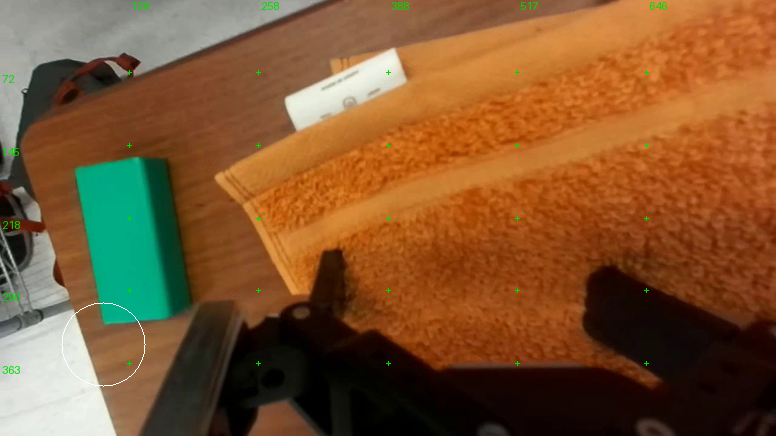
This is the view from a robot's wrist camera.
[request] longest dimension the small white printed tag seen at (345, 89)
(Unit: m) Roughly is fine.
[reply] About 0.04m.
